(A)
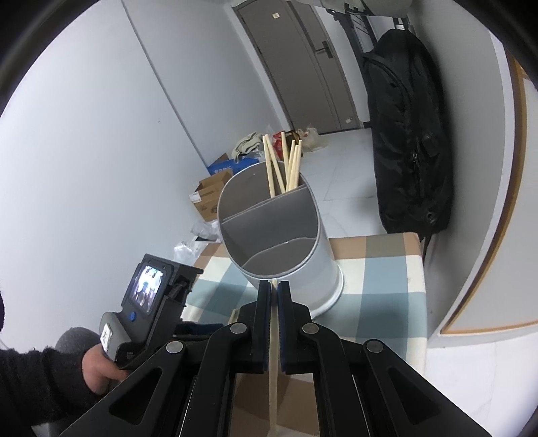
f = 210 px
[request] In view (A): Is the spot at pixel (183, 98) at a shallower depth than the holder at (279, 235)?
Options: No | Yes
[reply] No
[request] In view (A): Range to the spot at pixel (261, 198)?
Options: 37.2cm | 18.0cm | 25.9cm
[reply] 25.9cm
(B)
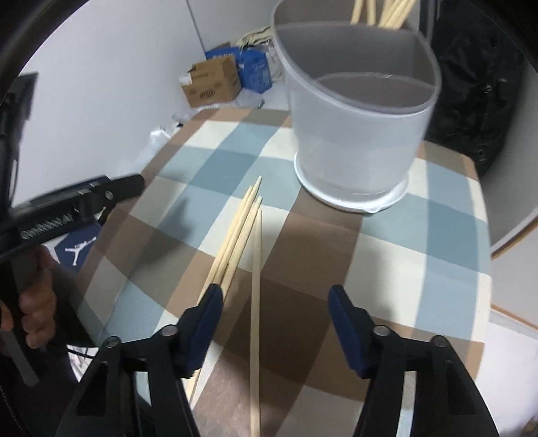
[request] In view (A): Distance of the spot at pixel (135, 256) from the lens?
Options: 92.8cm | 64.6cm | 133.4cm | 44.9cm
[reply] 92.8cm
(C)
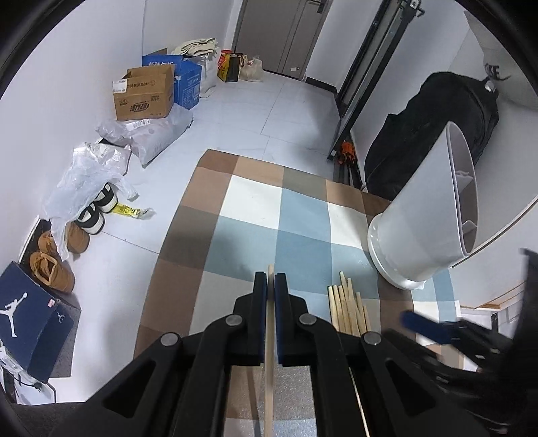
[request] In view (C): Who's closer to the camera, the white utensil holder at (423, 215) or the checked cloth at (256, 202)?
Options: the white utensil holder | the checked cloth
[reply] the white utensil holder
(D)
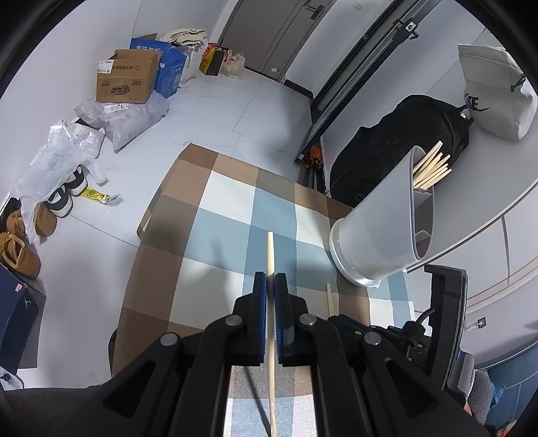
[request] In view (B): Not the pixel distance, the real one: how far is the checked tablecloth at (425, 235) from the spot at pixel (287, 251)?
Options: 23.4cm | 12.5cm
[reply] 12.5cm
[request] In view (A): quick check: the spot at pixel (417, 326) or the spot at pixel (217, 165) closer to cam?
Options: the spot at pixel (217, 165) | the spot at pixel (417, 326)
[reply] the spot at pixel (417, 326)
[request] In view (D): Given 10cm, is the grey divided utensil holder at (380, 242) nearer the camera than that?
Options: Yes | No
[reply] No
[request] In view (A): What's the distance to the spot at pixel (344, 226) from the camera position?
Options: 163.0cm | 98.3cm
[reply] 98.3cm
